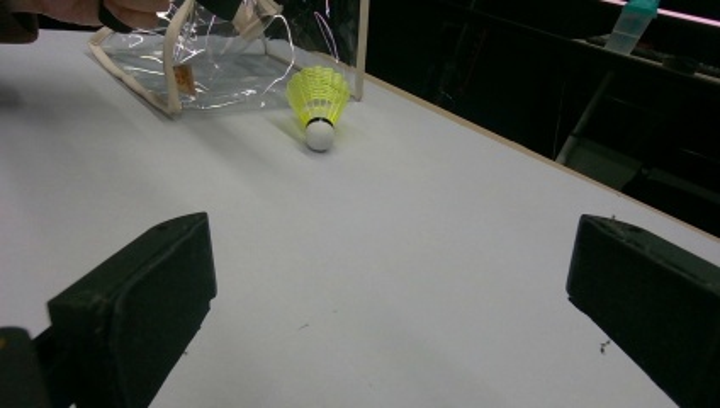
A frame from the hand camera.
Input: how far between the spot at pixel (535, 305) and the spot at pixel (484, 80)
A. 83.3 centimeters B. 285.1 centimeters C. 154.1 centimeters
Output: C
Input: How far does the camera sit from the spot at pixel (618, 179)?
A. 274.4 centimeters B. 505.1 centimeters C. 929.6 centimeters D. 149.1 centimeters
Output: D
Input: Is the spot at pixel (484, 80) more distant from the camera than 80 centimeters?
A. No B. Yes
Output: B
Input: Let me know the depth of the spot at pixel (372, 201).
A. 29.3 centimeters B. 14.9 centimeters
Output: A
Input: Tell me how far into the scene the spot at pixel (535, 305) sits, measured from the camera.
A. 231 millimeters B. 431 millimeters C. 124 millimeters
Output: A
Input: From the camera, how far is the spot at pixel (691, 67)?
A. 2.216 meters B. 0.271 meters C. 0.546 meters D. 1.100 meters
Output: D
